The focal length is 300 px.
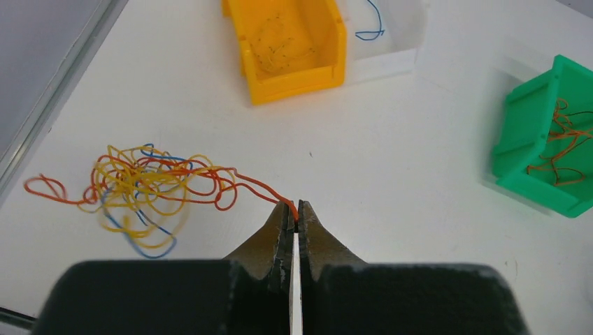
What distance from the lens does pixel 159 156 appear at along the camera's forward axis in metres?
0.35

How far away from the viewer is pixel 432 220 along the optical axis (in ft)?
1.29

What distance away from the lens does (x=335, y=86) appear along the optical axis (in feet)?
1.25

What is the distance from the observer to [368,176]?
0.39 meters

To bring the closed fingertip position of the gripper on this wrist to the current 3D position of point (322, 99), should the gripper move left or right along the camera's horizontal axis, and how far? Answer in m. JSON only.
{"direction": "right", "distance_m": 0.029}

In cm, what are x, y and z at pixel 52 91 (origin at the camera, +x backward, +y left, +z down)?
(-35.1, 29.2, -9.4)

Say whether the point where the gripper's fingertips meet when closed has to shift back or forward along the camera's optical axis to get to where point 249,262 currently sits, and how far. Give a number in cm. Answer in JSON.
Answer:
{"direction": "back", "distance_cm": 7.5}

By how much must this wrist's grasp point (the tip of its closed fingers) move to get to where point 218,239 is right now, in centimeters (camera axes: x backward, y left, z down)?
(-19.7, 9.3, 6.0)

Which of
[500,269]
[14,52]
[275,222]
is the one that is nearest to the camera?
[275,222]

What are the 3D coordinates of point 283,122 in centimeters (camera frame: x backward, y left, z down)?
(-38.7, 2.2, -6.1)

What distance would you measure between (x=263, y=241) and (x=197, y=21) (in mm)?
392

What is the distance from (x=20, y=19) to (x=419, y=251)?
53.0cm

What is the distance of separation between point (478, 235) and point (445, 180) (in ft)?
0.28

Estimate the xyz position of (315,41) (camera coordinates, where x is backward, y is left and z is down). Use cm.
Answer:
(-39.6, -1.8, -16.9)

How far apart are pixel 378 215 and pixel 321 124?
5.38 inches

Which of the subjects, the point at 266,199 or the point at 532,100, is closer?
the point at 266,199

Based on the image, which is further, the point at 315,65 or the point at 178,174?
the point at 315,65

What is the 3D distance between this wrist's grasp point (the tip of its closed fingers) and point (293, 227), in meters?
0.04

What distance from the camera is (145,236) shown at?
0.34 meters

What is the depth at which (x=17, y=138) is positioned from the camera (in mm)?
336

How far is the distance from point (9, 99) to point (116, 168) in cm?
14.3

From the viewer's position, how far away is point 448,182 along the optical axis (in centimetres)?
40.7

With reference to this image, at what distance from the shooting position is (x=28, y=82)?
0.35m

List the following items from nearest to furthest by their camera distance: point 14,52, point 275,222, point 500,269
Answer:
1. point 275,222
2. point 14,52
3. point 500,269

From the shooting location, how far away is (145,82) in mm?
369

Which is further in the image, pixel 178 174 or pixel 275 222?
pixel 178 174

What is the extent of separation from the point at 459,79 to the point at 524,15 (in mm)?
181
